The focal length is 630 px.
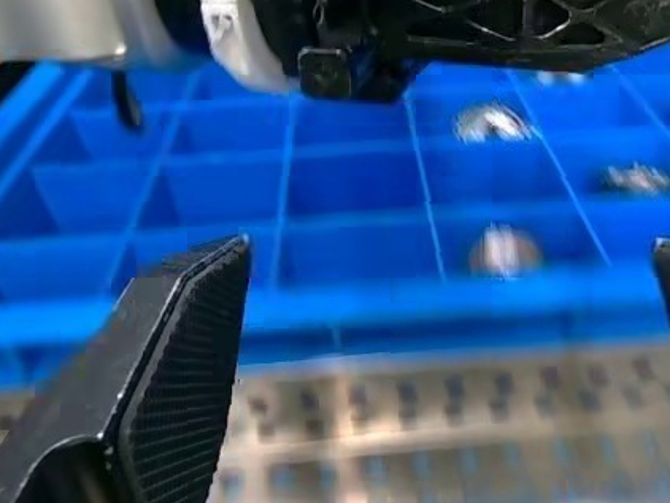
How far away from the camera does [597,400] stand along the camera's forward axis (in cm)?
18.7

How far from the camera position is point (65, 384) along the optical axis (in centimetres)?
6.7

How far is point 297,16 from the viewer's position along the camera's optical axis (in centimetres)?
14.1

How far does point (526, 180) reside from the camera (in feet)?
0.857

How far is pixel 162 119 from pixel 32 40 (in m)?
0.131

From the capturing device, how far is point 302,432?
0.645ft

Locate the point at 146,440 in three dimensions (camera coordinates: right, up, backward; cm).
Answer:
(-1.9, -1.9, -6.6)

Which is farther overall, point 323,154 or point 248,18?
point 323,154

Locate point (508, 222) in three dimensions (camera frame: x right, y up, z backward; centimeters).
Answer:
(6.3, 1.0, -22.0)

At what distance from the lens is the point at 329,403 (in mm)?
193

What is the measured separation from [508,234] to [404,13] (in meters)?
0.107

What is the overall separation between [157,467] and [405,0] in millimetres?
105

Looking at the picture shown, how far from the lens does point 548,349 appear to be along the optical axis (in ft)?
0.587

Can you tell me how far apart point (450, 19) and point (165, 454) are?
103mm

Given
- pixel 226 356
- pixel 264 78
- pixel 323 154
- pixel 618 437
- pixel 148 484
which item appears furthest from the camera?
pixel 323 154

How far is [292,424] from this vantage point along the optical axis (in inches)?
7.72

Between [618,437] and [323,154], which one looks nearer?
[618,437]

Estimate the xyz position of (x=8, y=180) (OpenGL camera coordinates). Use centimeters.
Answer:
(-13.2, 2.9, -26.1)

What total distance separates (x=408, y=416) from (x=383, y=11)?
119 millimetres

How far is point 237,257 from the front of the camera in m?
0.096

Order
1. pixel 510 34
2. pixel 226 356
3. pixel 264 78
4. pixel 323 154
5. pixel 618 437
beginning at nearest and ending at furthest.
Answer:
1. pixel 226 356
2. pixel 510 34
3. pixel 264 78
4. pixel 618 437
5. pixel 323 154

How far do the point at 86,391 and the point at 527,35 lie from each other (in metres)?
0.107

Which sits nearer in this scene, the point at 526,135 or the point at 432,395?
the point at 432,395
